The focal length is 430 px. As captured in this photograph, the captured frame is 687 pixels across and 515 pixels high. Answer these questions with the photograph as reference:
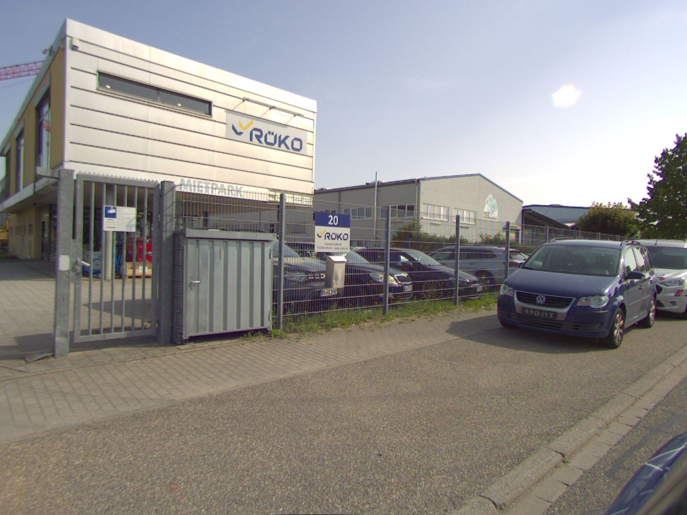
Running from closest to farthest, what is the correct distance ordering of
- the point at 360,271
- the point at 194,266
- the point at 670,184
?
the point at 194,266, the point at 360,271, the point at 670,184

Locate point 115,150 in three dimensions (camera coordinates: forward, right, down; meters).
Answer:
(13.59, -7.54, -3.40)

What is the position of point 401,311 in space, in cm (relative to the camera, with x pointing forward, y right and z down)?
(874, 117, 106)

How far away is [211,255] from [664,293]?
9.72m

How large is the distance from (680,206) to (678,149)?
7.60ft

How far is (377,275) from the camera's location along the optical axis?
8.76 meters

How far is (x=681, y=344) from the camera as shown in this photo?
7213 millimetres

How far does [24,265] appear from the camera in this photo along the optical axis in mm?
19184

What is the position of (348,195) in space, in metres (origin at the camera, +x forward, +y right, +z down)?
(43.37, 0.47, -6.09)

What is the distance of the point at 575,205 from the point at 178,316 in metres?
68.7

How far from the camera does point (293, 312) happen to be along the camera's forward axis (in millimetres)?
7129

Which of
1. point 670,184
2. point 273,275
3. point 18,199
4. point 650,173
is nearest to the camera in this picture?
point 273,275

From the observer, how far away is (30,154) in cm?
1793

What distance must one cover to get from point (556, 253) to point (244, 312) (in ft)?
21.2

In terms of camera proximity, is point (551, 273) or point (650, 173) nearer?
point (551, 273)

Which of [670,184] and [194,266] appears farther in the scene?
[670,184]

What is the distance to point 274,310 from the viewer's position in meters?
6.72

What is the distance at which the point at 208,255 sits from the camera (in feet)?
18.7

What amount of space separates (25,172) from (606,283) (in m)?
23.4

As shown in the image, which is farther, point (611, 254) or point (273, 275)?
point (611, 254)

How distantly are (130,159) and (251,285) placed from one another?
10340 millimetres

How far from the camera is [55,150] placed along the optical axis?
1365 cm

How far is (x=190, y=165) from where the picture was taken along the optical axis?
15403 millimetres
